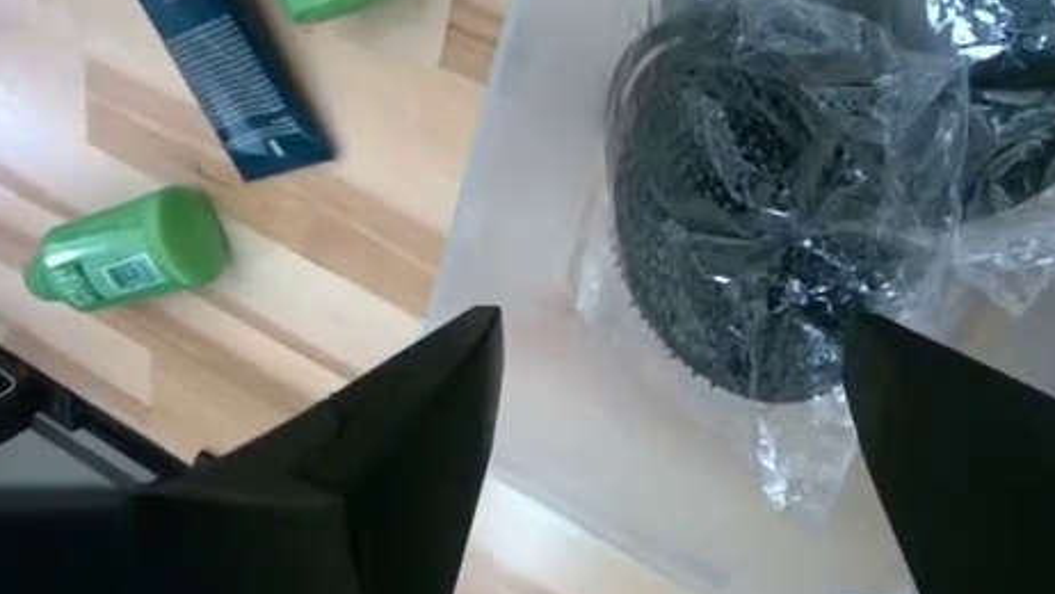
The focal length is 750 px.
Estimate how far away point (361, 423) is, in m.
0.070
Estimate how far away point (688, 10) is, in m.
0.140
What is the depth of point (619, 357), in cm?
23.5
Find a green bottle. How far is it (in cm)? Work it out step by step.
Location: (142, 252)
Opposite edges: (113, 209), (135, 301)
Size in pixels = √((135 − 113)² + (301 − 209)²) = 95 px
True size ≈ 3.5 cm
Depth = focal length × true size / size in pixels = 750 × 3.5 / 95 = 27.6 cm
